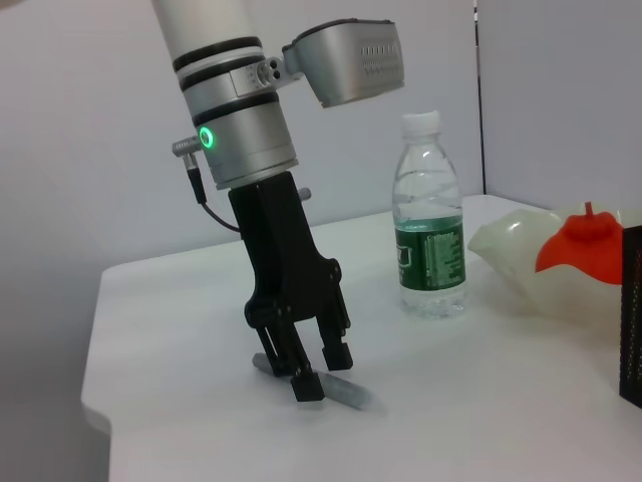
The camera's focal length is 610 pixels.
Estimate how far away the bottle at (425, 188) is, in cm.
52.4
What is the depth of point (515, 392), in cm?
41.0
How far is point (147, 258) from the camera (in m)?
0.86
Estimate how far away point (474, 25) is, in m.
0.91
